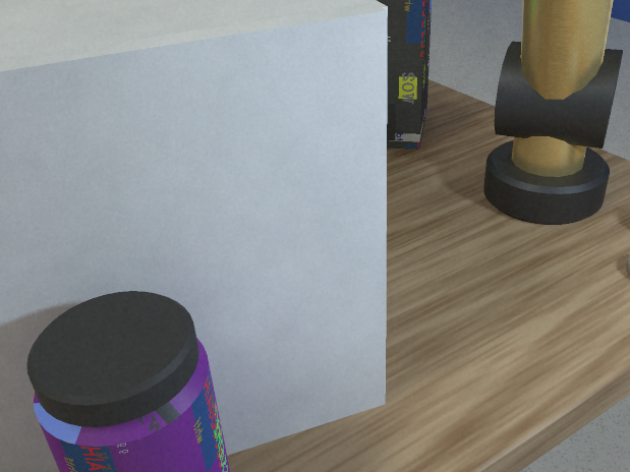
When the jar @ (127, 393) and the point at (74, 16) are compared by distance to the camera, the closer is the jar @ (127, 393).
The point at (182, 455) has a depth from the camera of 252 millimetres.
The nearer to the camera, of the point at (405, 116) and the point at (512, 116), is the point at (512, 116).
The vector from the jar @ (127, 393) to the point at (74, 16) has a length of 163 millimetres.
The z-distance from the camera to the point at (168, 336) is 249 millimetres.
